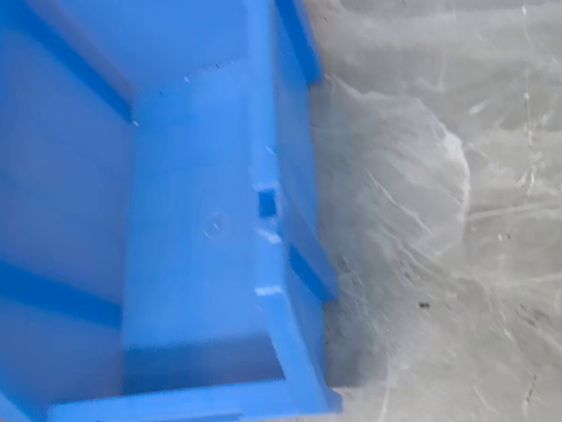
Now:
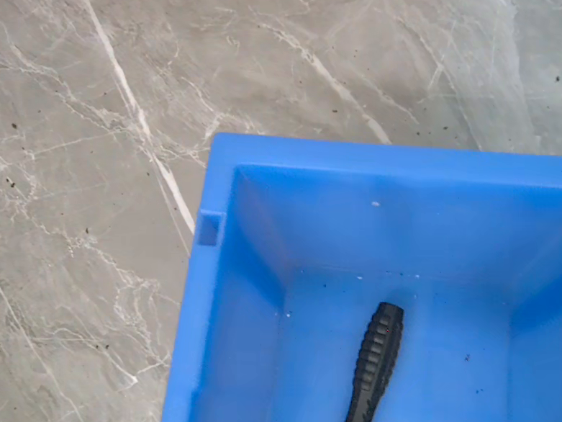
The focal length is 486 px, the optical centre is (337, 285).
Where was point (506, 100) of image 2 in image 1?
out of view
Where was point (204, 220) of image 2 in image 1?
out of view
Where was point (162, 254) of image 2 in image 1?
hidden
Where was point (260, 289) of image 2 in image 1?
[78, 75]
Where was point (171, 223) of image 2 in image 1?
hidden
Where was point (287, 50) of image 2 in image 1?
out of view
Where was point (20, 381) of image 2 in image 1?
out of view
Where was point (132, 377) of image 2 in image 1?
hidden
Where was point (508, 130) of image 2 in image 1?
out of view
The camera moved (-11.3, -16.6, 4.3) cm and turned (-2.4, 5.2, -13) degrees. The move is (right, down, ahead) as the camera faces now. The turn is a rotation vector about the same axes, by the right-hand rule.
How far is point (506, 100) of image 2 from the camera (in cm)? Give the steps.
Same point in image 1: out of view, so can't triangulate
Estimated depth: about 30.1 cm
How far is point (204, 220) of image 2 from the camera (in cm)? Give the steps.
Same point in image 1: out of view, so can't triangulate
Estimated depth: about 17.7 cm
